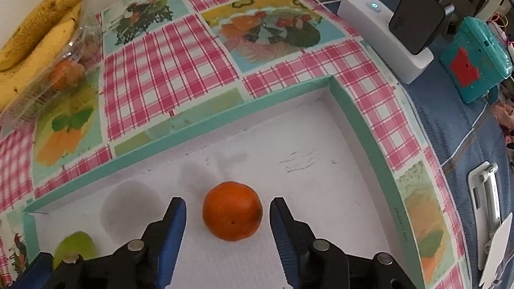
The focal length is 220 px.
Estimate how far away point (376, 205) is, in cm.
12.7
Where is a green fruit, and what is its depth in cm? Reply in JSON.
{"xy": [78, 243], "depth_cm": 12.1}
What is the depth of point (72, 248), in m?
0.115
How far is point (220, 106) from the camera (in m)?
0.163
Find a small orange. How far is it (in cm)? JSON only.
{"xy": [232, 207], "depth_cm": 11.5}
